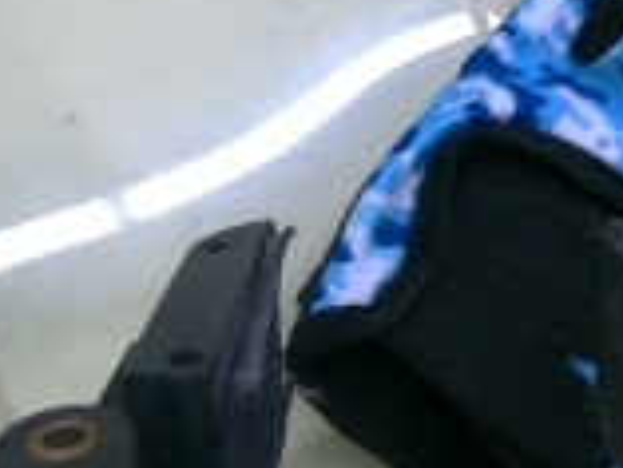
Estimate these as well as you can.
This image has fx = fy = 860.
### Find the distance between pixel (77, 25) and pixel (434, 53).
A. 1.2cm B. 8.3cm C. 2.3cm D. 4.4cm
B. 8.3cm

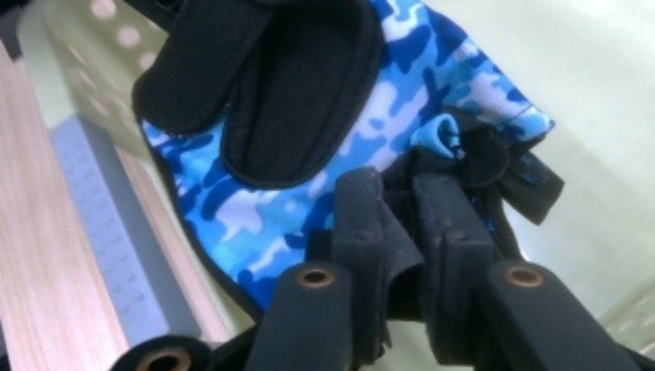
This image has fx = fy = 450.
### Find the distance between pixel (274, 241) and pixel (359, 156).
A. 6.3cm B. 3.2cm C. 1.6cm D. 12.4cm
B. 3.2cm

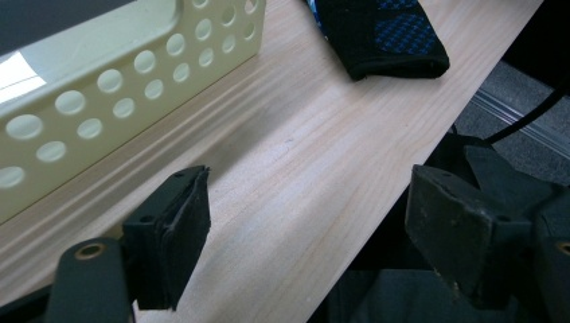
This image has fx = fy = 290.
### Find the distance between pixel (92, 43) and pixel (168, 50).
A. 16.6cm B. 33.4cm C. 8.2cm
C. 8.2cm

